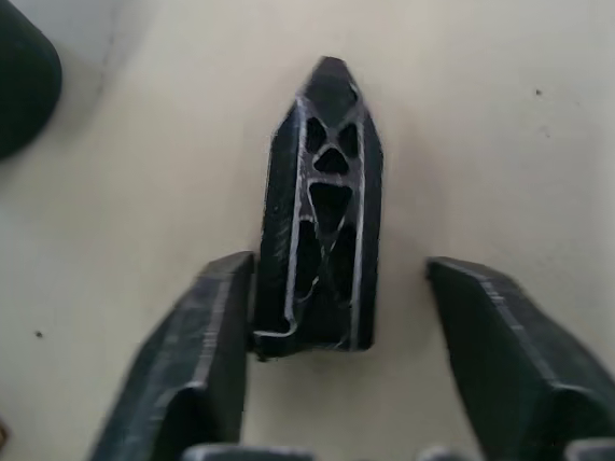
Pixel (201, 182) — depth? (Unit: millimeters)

110

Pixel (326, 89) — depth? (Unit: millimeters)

92

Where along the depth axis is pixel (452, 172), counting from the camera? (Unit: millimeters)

105

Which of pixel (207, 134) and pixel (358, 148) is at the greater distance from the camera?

pixel (207, 134)

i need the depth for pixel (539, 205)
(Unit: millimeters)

103

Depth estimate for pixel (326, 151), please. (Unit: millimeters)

89

